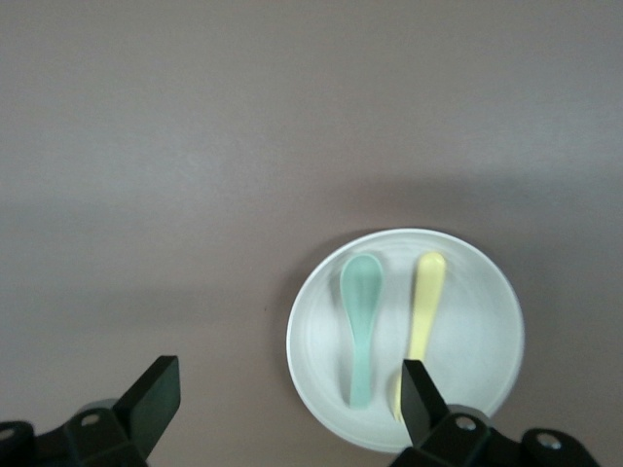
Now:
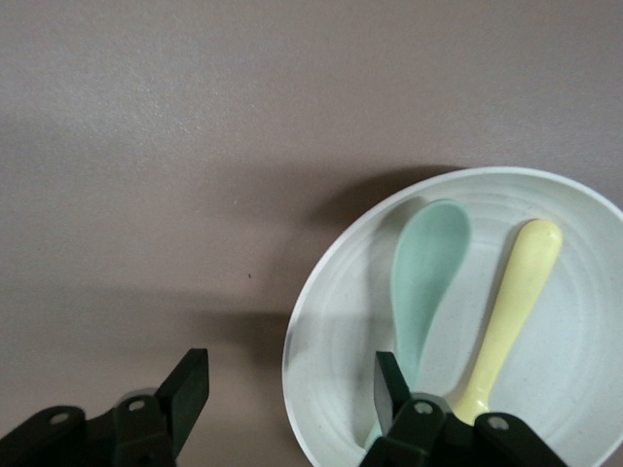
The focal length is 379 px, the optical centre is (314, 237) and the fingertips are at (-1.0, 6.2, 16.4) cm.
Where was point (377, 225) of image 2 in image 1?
[330, 269]
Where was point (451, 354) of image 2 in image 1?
[393, 341]
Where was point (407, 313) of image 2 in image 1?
[357, 320]
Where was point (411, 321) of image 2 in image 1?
[360, 324]
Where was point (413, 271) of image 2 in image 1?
[355, 294]
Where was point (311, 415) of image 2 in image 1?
[311, 386]
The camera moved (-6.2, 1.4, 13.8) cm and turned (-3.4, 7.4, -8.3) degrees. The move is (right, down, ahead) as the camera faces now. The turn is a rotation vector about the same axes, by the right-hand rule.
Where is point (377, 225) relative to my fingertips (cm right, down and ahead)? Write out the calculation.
Same point in image 1: (330, 269)
Lens distortion: small
With the camera's turn undone = (330, 269) rotated by (3.4, -7.4, 8.3) degrees = (278, 245)
Disparity in x = 278 - 377 = -99 px
Pixels from centre = 278 - 314 = -36 px
Depth = (focal length * move right - pixels from centre * move ahead) / disparity = (379 * (-6.2) - (-36) * 13.8) / (-99) = (-2349.8 - (-496.8)) / (-99) = -1853 / (-99) = 18.7 cm
Right of the camera = (x - centre x) * depth / focal length = (377 - 314) * 18.7 / 379 = 3.1 cm
Down from the camera = (y - centre y) * depth / focal length = (225 - 237) * 18.7 / 379 = -0.6 cm
Offset = (right, down, depth) - fingertips = (3.1, -0.6, 18.7) - (-1.0, 6.2, 16.4) = (4.1, -6.8, 2.3) cm
Is that point where the fingertips would close? no
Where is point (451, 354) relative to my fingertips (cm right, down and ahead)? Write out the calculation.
Same point in image 1: (393, 341)
Lens distortion: small
With the camera's turn undone = (393, 341) rotated by (3.4, -7.4, 8.3) degrees = (329, 322)
Disparity in x = 329 - 451 = -122 px
Pixels from centre = 329 - 314 = 15 px
Depth = (focal length * move right - pixels from centre * move ahead) / disparity = (379 * (-6.2) - 15 * 13.8) / (-122) = (-2349.8 - 207) / (-122) = -2556.8 / (-122) = 21.0 cm
Right of the camera = (x - centre x) * depth / focal length = (451 - 314) * 21.0 / 379 = 7.6 cm
Down from the camera = (y - centre y) * depth / focal length = (354 - 237) * 21.0 / 379 = 6.5 cm
Offset = (right, down, depth) - fingertips = (7.6, 6.5, 21.0) - (-1.0, 6.2, 16.4) = (8.6, 0.3, 4.6) cm
Is that point where the fingertips would close? no
